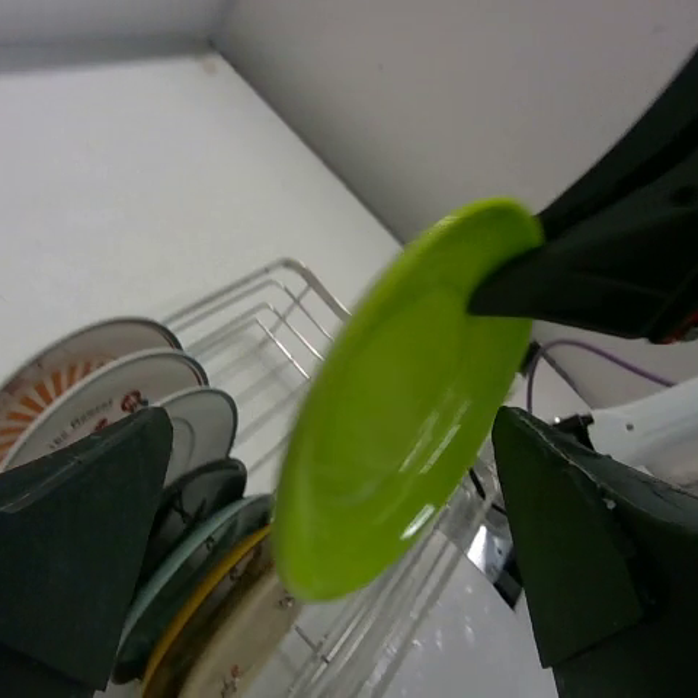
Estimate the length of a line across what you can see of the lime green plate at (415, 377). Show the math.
Actual size ≈ 14.1 cm
Edge pixels: (305, 598), (503, 201)
Apparent size = sqrt((503 - 305)^2 + (598 - 201)^2) = 444 px
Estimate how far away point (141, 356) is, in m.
0.362
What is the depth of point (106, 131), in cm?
67.0
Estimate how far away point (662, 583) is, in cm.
6.7
